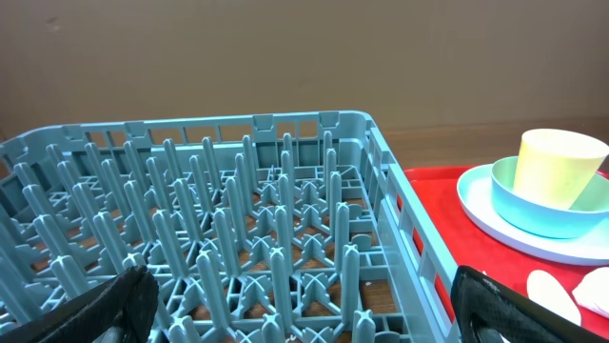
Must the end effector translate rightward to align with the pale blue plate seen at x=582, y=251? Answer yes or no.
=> Yes.
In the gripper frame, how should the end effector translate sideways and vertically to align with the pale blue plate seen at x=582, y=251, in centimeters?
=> 29.0 right; 14.3 down
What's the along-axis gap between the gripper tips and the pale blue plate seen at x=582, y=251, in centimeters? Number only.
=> 18.3
